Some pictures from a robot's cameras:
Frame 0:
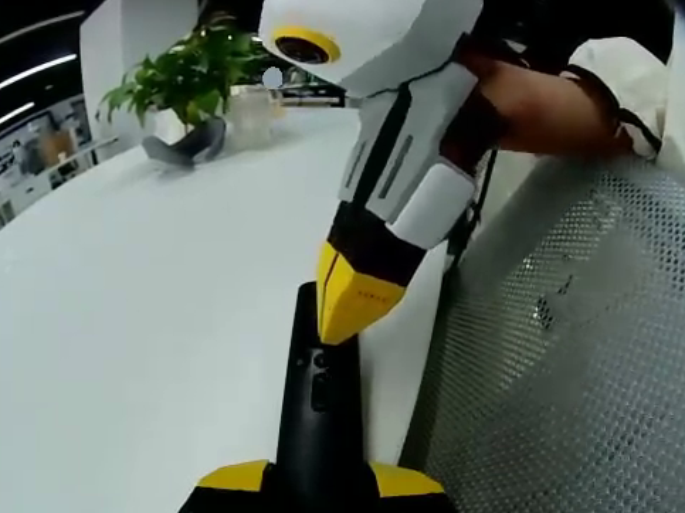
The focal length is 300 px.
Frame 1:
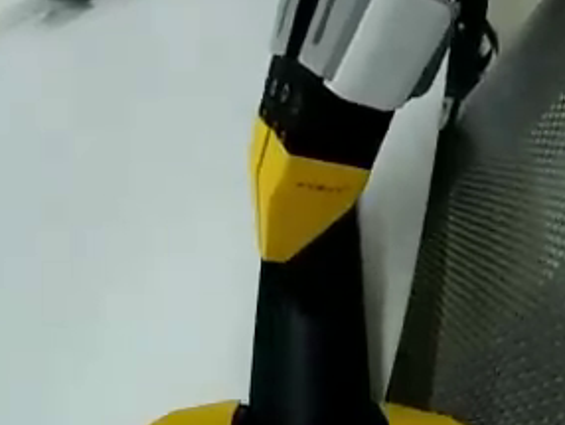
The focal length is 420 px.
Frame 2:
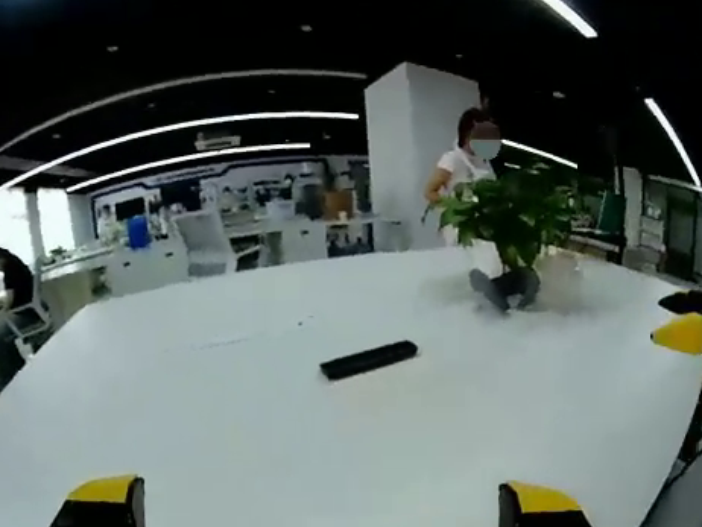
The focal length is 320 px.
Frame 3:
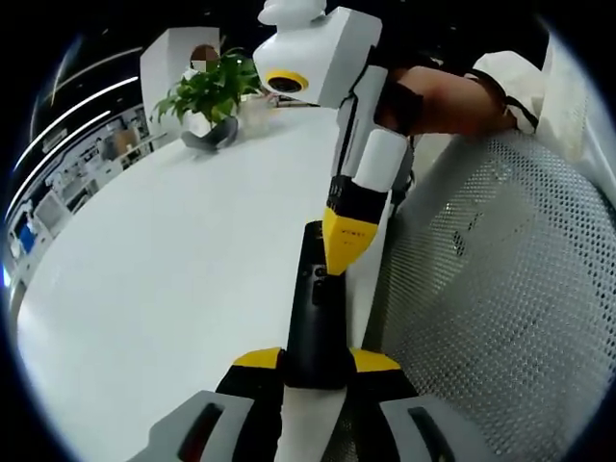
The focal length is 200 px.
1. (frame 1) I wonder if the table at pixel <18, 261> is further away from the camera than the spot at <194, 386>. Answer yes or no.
Yes.
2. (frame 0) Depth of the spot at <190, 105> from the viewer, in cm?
51.3 cm.
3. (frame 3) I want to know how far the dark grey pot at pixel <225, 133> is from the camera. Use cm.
48.7 cm.
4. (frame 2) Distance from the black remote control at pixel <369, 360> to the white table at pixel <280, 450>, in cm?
19.7 cm.
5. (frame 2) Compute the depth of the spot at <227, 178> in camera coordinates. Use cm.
479.6 cm.
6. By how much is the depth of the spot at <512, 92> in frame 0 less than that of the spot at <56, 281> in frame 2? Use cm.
196.8 cm.
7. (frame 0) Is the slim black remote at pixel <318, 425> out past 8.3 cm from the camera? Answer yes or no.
Yes.
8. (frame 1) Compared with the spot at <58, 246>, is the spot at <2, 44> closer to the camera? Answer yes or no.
No.
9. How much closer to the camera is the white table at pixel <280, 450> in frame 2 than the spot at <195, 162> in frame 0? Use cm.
25.6 cm.
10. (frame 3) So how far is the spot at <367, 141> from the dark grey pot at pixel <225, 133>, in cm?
58.1 cm.
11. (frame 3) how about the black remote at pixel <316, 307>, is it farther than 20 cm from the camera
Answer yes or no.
No.
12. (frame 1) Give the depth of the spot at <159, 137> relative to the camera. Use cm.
23.9 cm.
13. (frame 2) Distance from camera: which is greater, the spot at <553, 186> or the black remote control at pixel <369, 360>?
The spot at <553, 186>.
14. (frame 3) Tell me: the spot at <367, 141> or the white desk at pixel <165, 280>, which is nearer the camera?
The spot at <367, 141>.
